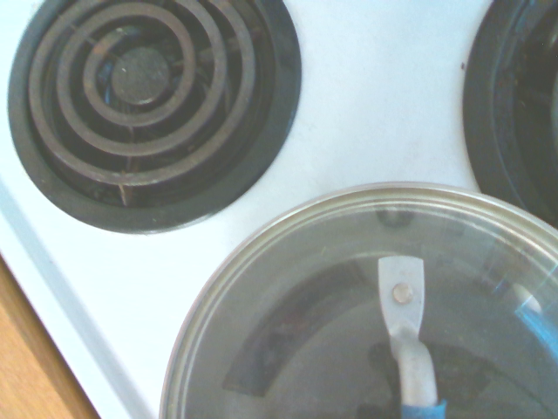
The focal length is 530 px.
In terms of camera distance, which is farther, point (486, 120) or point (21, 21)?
point (21, 21)

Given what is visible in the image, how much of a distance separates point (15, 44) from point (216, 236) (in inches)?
7.17

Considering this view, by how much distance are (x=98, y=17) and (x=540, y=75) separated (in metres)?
0.259

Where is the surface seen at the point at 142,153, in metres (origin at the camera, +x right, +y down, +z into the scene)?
(-0.080, -0.030, 0.308)

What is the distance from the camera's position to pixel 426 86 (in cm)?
30.3

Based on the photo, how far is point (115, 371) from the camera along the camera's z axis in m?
0.296

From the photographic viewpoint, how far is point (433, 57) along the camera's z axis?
30.5 centimetres

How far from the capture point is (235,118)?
0.305 meters

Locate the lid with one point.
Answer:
(331,289)

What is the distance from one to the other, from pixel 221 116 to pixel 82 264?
118mm

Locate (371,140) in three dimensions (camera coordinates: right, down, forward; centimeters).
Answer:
(5.2, -3.7, 30.2)

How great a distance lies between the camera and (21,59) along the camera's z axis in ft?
1.090

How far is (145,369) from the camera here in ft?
0.970

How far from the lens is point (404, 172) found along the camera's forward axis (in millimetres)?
296

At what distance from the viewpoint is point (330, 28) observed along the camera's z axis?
31.6cm

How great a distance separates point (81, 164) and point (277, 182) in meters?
0.115
